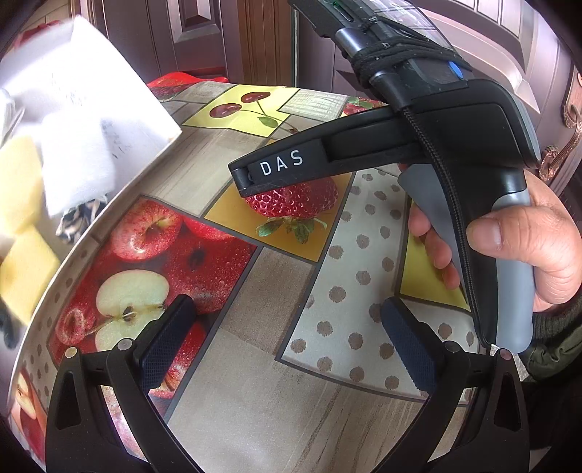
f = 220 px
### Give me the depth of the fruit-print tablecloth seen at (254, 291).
11.8 cm

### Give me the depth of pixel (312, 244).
13.4 cm

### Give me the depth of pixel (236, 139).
19.6 cm

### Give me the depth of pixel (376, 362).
9.4 cm

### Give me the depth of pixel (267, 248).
13.3 cm

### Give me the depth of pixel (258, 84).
39.5 cm

